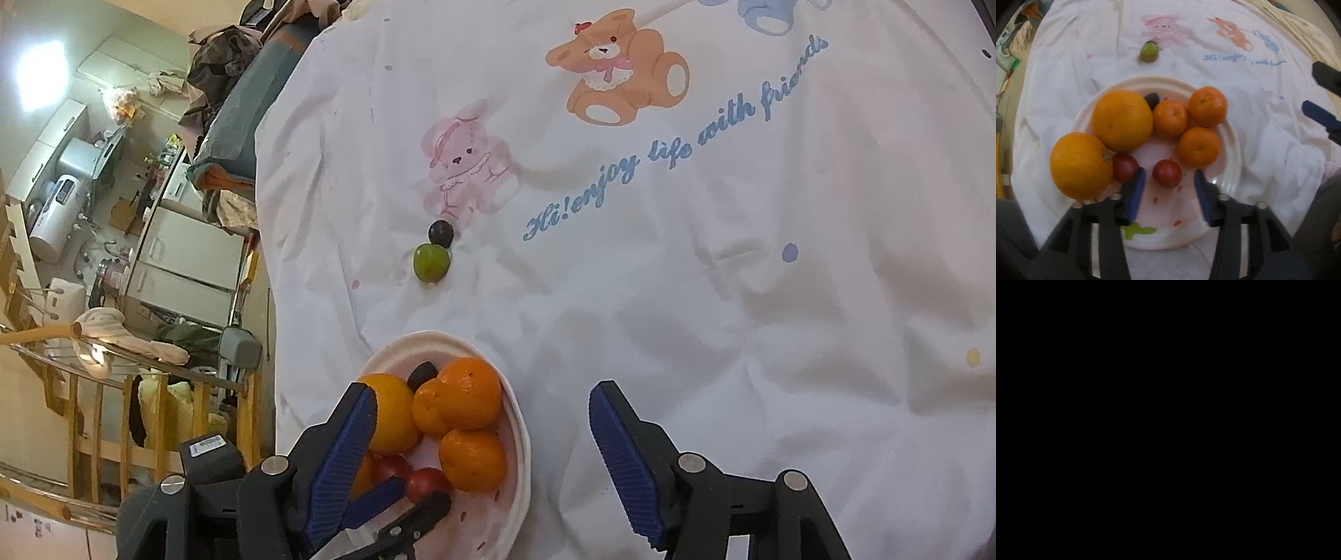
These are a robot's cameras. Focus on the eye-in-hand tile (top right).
Is the green fruit near (1149, 52) farther from the camera than the red plum near (1167, 173), or is it the other way around?
1. the green fruit
2. the red plum
=> 1. the green fruit
Ignore everything else; how wide is the red plum near (1167, 173)?
1. 4.6 centimeters
2. 3.0 centimeters
3. 2.0 centimeters
=> 2. 3.0 centimeters
how far apart the white plate near (1233, 138) and the red plum near (1167, 173)
1. 5.9 centimeters
2. 4.1 centimeters
3. 8.6 centimeters
=> 3. 8.6 centimeters
